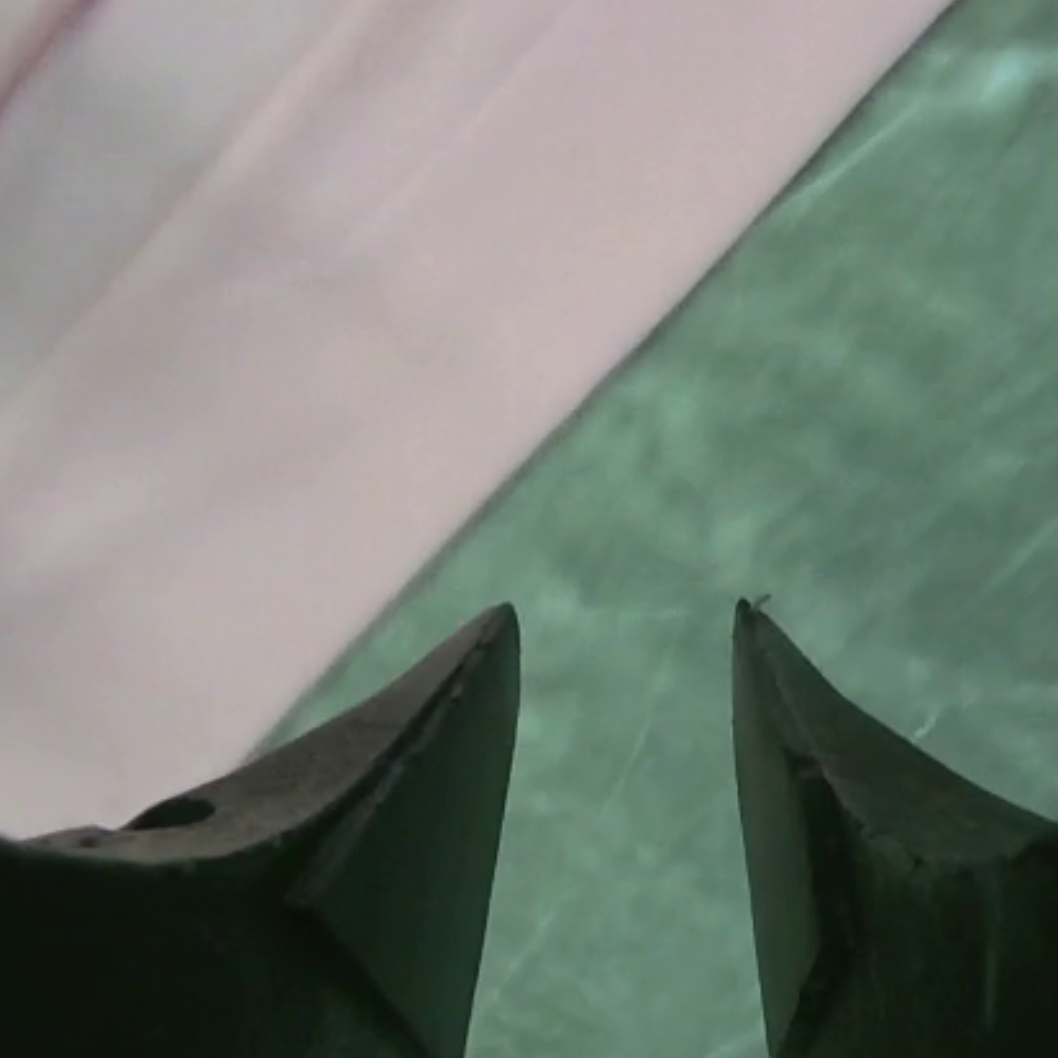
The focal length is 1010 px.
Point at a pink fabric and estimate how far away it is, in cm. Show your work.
Position in the image: (408, 231)
Edge pixels: (91, 29), (539, 443)
Size in pixels = √((539 − 91)² + (443 − 29)²) = 610 px
True size ≈ 15.0 cm
Distance = focal length × true size / size in pixels = 1010 × 15.0 / 610 = 24.8 cm
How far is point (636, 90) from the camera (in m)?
0.255
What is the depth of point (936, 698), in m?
0.306
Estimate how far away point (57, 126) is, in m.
0.250
